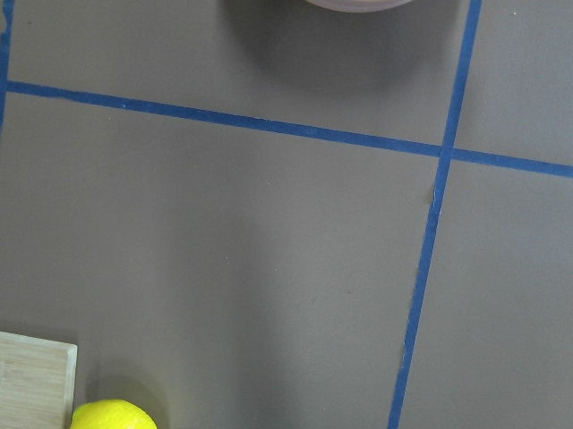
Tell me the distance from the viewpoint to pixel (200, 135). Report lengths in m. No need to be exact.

It's roughly 0.37 m from the lens.

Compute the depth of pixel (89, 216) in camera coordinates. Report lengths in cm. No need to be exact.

Maybe 38 cm.

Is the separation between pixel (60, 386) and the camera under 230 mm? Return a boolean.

False

